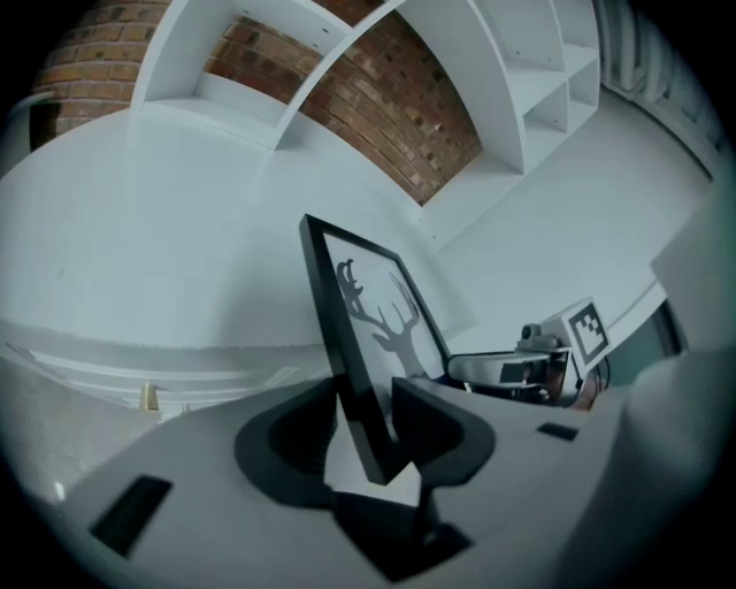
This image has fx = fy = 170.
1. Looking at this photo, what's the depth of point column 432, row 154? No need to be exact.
approximately 63 centimetres
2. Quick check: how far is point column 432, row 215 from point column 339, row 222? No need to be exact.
approximately 69 centimetres
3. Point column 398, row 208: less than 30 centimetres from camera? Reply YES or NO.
NO
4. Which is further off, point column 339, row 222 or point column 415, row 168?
point column 415, row 168
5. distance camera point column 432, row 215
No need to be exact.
approximately 75 centimetres
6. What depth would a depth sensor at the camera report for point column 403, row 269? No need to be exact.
approximately 19 centimetres
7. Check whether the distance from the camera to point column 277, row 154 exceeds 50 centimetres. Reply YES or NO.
NO
